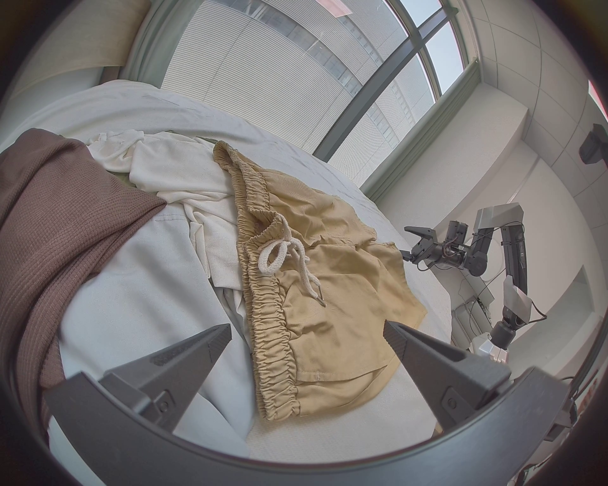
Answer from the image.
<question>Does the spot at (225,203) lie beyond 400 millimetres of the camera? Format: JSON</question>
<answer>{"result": false}</answer>
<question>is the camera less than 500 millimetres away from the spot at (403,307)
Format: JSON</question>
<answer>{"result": true}</answer>
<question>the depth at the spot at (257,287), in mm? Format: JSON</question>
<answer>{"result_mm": 130}</answer>
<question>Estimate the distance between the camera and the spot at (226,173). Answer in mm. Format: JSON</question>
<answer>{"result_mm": 185}</answer>
